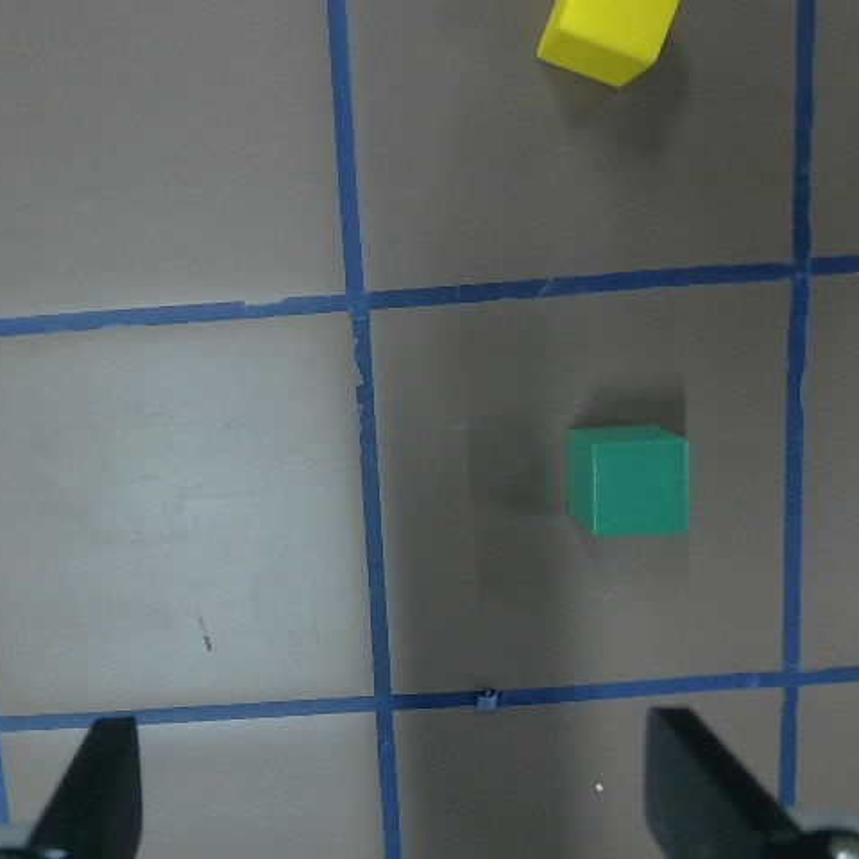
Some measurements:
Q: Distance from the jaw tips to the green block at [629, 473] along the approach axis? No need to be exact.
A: 10 inches.
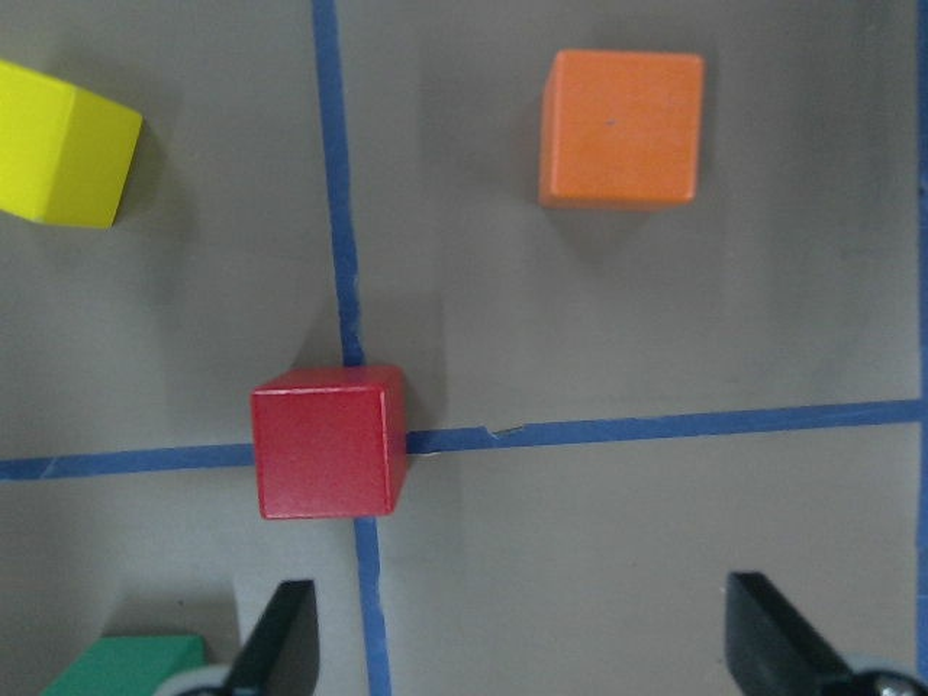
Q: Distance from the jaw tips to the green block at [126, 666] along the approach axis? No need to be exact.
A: 4 inches.
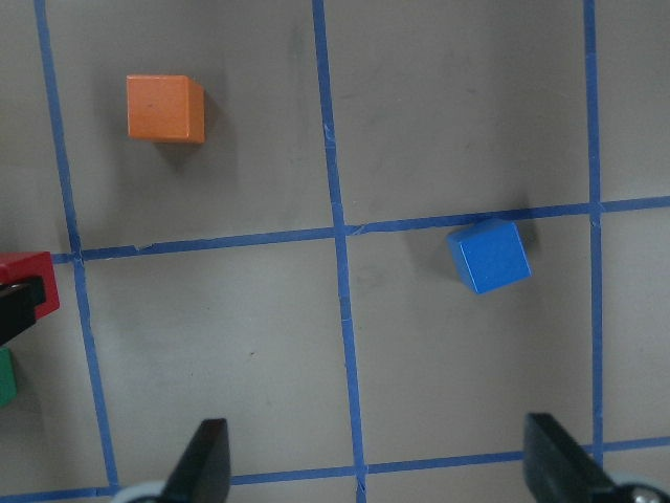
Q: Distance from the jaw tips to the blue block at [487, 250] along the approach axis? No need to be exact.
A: 10 inches.
